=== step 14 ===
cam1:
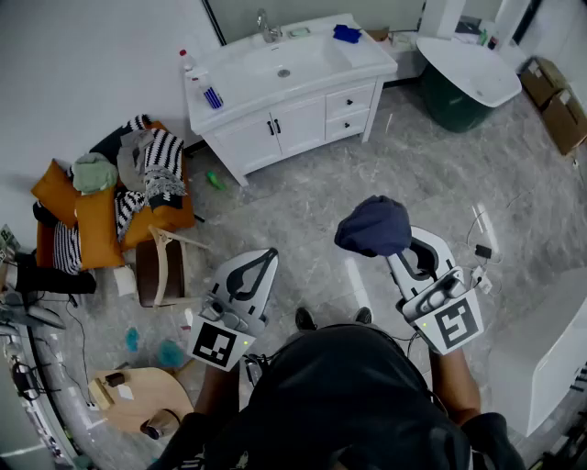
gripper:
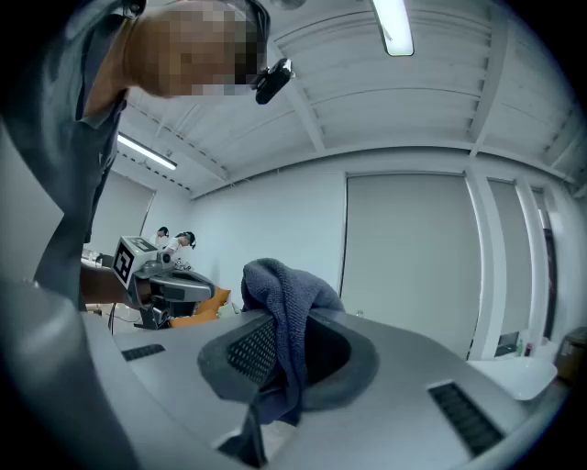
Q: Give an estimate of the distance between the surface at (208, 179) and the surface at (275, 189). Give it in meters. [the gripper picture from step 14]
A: 2.02
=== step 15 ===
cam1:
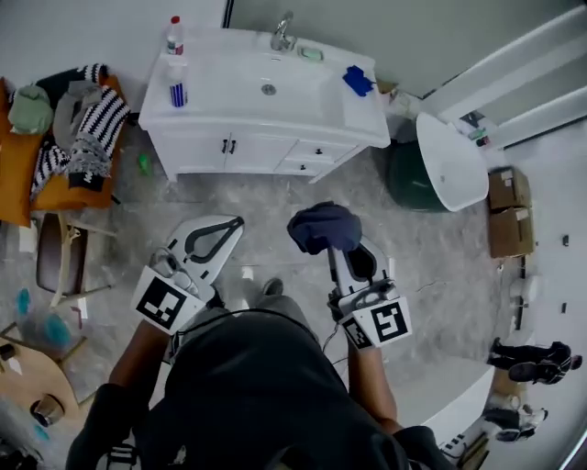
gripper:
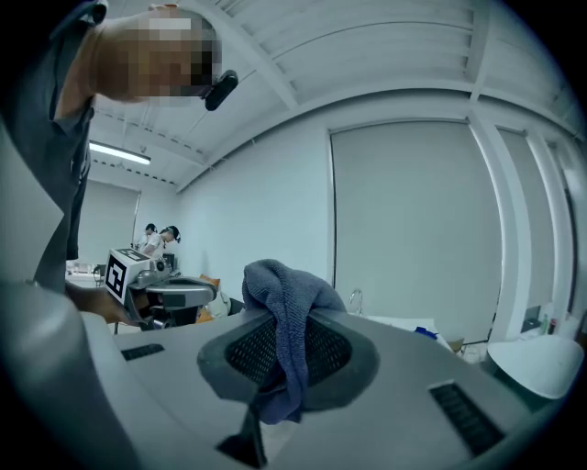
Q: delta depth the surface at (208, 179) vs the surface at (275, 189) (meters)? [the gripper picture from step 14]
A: 0.82
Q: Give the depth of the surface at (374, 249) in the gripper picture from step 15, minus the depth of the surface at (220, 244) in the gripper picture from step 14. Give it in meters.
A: -1.40
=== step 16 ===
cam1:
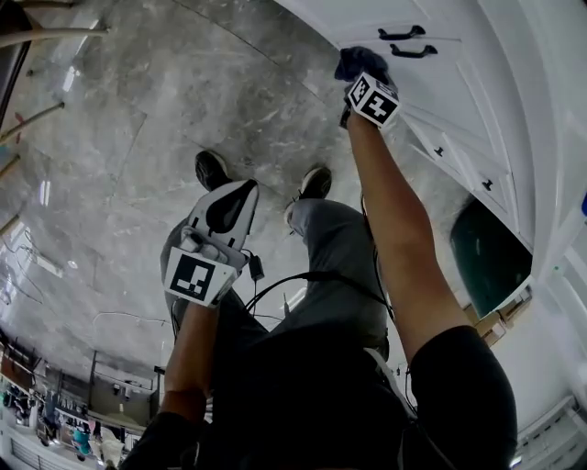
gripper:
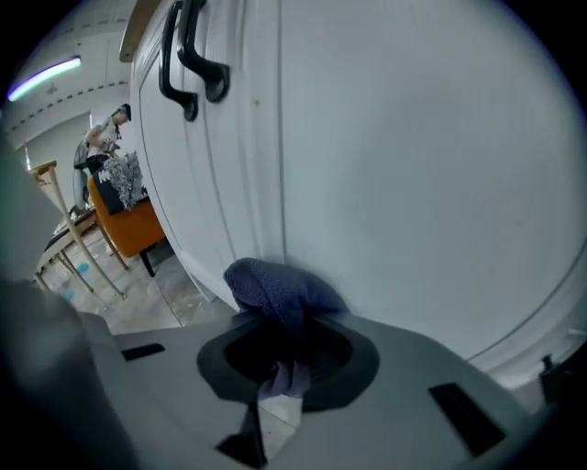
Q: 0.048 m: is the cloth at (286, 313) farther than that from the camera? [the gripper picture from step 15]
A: Yes.
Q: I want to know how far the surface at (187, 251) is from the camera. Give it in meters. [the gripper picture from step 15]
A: 2.46
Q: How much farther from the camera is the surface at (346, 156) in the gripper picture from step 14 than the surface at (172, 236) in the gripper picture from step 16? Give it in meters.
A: 1.27
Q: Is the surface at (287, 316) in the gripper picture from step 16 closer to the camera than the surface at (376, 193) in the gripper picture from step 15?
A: Yes.
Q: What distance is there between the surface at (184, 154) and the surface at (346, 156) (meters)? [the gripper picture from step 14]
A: 2.55
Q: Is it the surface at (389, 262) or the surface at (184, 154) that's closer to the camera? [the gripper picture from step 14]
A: surface at (389, 262)
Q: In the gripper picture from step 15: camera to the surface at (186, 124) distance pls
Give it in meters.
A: 1.35
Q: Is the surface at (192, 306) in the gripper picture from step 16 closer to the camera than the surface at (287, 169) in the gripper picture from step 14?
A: Yes.
